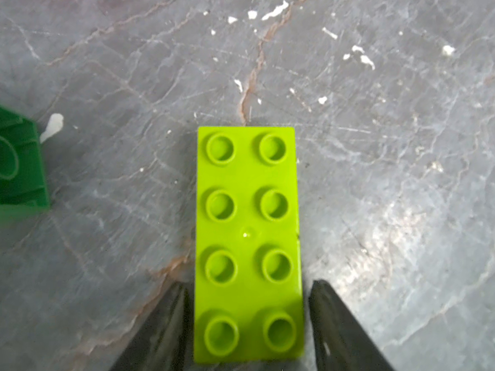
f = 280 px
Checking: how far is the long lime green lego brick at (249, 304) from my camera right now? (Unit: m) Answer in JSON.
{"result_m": 0.08}
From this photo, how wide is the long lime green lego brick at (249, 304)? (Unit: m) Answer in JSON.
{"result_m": 0.03}
